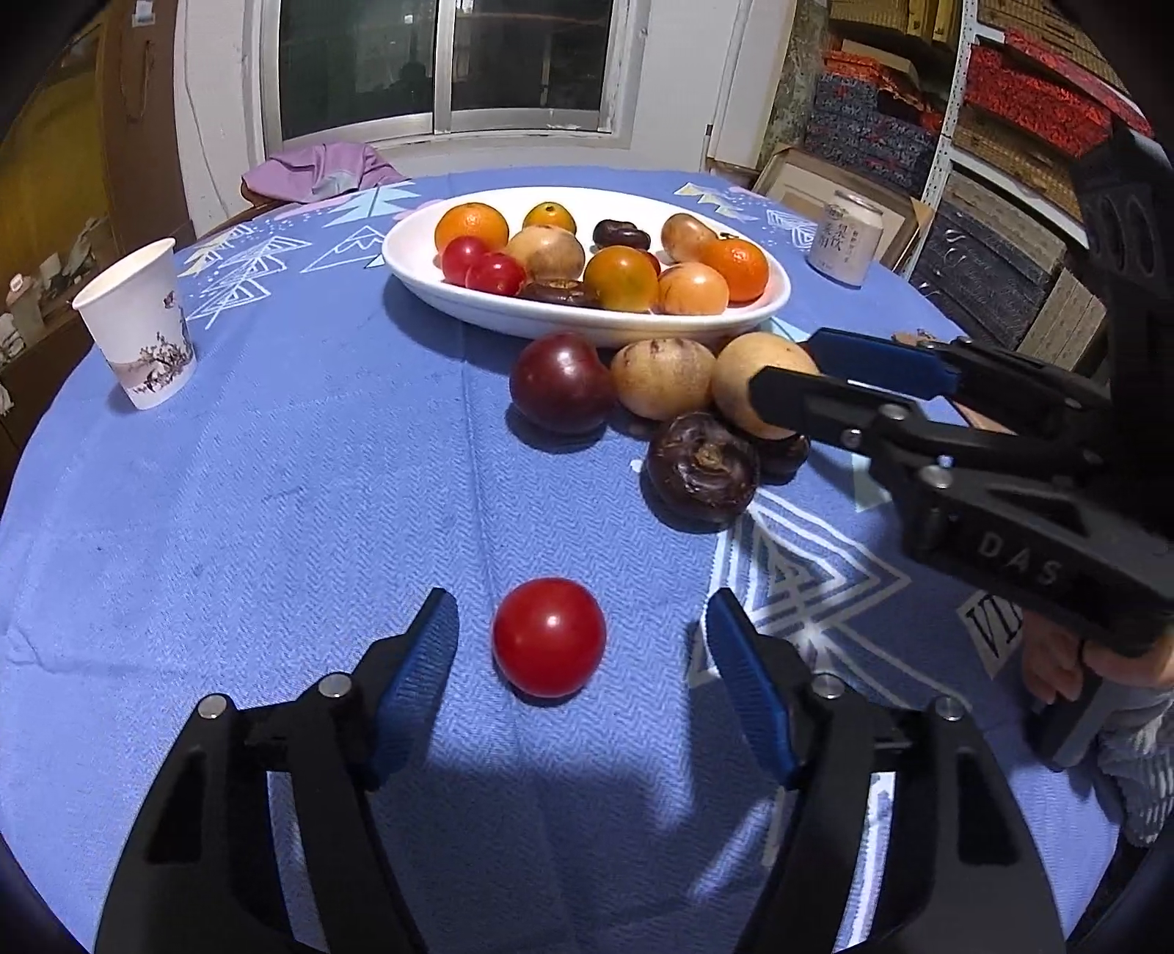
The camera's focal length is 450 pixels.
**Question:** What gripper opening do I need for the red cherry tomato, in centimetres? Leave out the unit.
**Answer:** 2.8

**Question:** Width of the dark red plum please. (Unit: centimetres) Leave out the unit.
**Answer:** 3.4

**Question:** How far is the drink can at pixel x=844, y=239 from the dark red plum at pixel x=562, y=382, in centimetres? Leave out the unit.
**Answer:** 36.6

